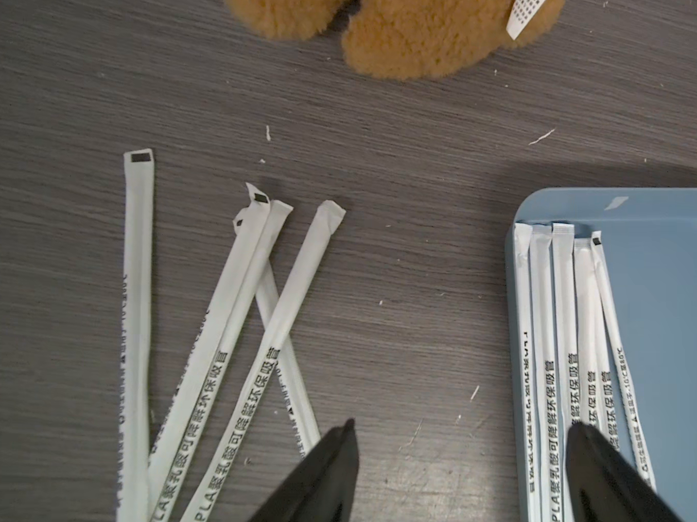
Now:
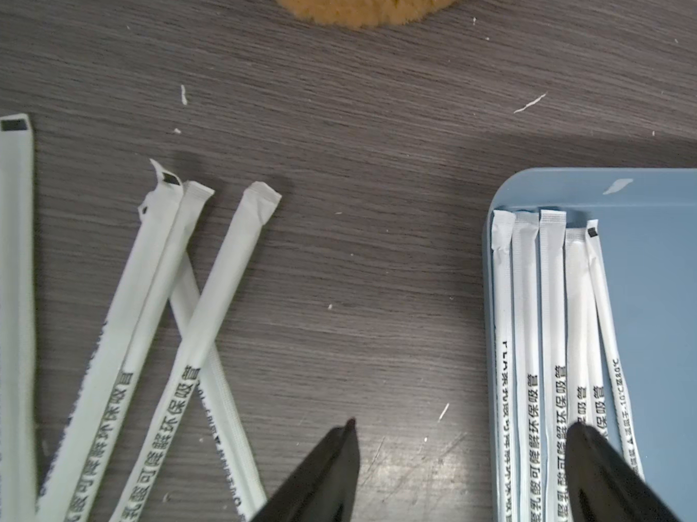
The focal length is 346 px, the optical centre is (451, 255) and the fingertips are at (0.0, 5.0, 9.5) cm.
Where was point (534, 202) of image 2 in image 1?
[547, 217]
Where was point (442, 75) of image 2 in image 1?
[470, 115]
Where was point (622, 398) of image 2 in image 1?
[626, 381]
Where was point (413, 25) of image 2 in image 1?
[447, 77]
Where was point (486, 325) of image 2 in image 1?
[509, 319]
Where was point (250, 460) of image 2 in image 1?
[315, 430]
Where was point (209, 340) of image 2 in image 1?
[287, 328]
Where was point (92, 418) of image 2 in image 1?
[194, 389]
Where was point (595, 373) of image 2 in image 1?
[602, 360]
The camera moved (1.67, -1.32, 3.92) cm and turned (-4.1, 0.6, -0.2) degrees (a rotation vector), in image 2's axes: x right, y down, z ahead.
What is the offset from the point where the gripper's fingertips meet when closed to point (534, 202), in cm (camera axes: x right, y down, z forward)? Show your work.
In image 1: (547, 217)
Lens distortion: small, but non-square pixels can throw off triangulation
Estimated depth ≈ 19.7 cm
Right of the camera ≈ 4.7 cm
Down from the camera ≈ -2.8 cm
From the fingertips = (right, down, depth) − fingertips = (4.7, -2.8, 19.7) − (0.0, 5.0, 9.5) = (4.7, -7.8, 10.2) cm
Is that point where the fingertips would close? no
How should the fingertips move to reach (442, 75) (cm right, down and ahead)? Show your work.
In image 1: (470, 115)
Lens distortion: small
With the camera's turn undone = (470, 115) rotated by (4.1, -0.6, 0.2) degrees = (467, 85)
Disparity in x = 467 − 442 = 25 px
Pixels from centre = 467 − 451 = 16 px
Depth = (focal length × move right − pixels from centre × move ahead) ÷ disparity = (346 × 1.67 − 16 × 3.92) ÷ 25 = (577.82 − 62.72) ÷ 25 = 515.1 ÷ 25 = 20.6 cm
Right of the camera ≈ -0.5 cm
Down from the camera ≈ -10.0 cm
From the fingertips = (right, down, depth) − fingertips = (-0.5, -10.0, 20.6) − (0.0, 5.0, 9.5) = (-0.5, -15.0, 11.1) cm
Is that point where the fingertips would close? no
